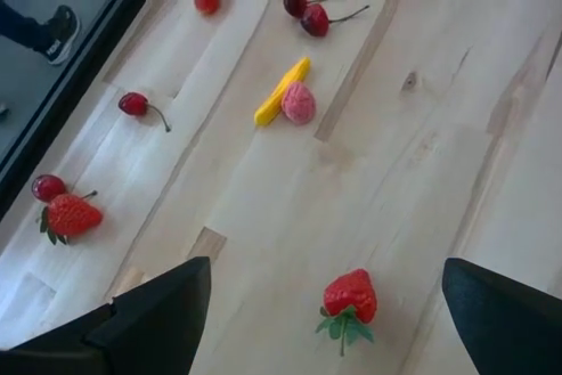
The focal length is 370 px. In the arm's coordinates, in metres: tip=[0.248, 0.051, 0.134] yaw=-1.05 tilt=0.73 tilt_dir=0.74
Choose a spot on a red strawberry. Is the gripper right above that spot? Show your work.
Red strawberry: pixel (349, 301)
Going straight down, the gripper lands at: (351, 310)
Error right in the picture ~ -0.001 m
Error up in the picture ~ 0.005 m
Picture right, in the arm's axes = (cos(yaw), sin(yaw)) = (cos(-1.05), sin(-1.05)) = (0.498, -0.867)
Picture up, in the arm's axes = (-sin(yaw), cos(yaw)) = (0.867, 0.498)
Move = error right * picture right + error up * picture up = -0.001 * (0.498, -0.867) + 0.005 * (0.867, 0.498) = (0.004, 0.003) m
Target = tip + move = (0.248, 0.051) + (0.004, 0.003) = (0.252, 0.054) m
Distance to move = sqrt(0.004**2 + 0.003**2) = 0.005 m
Lined up (within 0.02 m)? 0.005 < 0.02, so yes
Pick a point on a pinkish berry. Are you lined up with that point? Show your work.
Pinkish berry: pixel (300, 104)
Going straight down, the gripper lands at: (351, 310)
Error right in the picture ~ -0.029 m
Error up in the picture ~ 0.147 m
Picture right, in the arm's axes = (cos(yaw), sin(yaw)) = (cos(-1.05), sin(-1.05)) = (0.498, -0.867)
Picture up, in the arm's axes = (-sin(yaw), cos(yaw)) = (0.867, 0.498)
Move = error right * picture right + error up * picture up = -0.029 * (0.498, -0.867) + 0.147 * (0.867, 0.498) = (0.113, 0.098) m
Target = tip + move = (0.248, 0.051) + (0.113, 0.098) = (0.361, 0.149) m
Distance to move = sqrt(0.113**2 + 0.098**2) = 0.150 m
Lined up (within 0.02 m)? 0.150 >= 0.02, so no
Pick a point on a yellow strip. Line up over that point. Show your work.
Yellow strip: pixel (282, 89)
Going straight down, the gripper lands at: (351, 310)
Error right in the picture ~ -0.044 m
Error up in the picture ~ 0.167 m
Picture right, in the arm's axes = (cos(yaw), sin(yaw)) = (cos(-1.05), sin(-1.05)) = (0.498, -0.867)
Picture up, in the arm's axes = (-sin(yaw), cos(yaw)) = (0.867, 0.498)
Move = error right * picture right + error up * picture up = -0.044 * (0.498, -0.867) + 0.167 * (0.867, 0.498) = (0.123, 0.121) m
Target = tip + move = (0.248, 0.051) + (0.123, 0.121) = (0.371, 0.172) m
Distance to move = sqrt(0.123**2 + 0.121**2) = 0.173 m
Lined up before moving (within 0.02 m)? 0.173 >= 0.02, so no
